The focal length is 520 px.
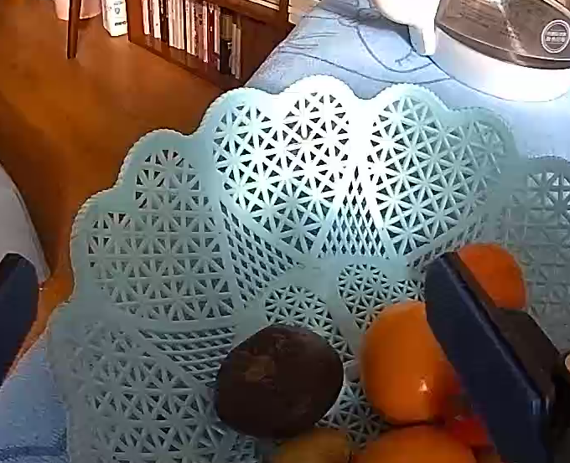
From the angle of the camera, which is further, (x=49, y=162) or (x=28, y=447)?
(x=49, y=162)

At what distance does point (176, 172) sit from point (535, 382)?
14.8cm

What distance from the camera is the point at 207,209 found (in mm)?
202

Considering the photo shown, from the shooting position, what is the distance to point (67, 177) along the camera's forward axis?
4.461 feet

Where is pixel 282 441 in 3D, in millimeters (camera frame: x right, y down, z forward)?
(1, 69, 159)

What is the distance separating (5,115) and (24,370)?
5.482 feet

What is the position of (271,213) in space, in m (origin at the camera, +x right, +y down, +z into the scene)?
(-0.006, -0.008, 0.220)

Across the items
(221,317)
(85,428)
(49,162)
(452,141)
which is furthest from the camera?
(49,162)

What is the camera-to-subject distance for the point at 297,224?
0.23 meters

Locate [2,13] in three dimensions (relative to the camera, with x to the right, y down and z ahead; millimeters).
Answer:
(-1411, -1039, 2123)

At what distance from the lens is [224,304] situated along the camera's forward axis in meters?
0.20

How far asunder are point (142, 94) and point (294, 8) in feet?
2.10

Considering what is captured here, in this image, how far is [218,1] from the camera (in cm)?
150.1

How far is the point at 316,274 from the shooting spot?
220 mm

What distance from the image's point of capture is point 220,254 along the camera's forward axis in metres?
0.20

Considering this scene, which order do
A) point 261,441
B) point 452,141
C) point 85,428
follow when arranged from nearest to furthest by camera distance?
point 85,428 → point 261,441 → point 452,141

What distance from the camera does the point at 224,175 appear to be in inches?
8.09

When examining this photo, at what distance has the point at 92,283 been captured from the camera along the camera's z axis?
0.15m

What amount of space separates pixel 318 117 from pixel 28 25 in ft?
7.67

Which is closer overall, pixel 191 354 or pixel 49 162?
pixel 191 354

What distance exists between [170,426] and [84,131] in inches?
60.17

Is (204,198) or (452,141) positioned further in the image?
(452,141)

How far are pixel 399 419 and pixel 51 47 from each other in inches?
85.03
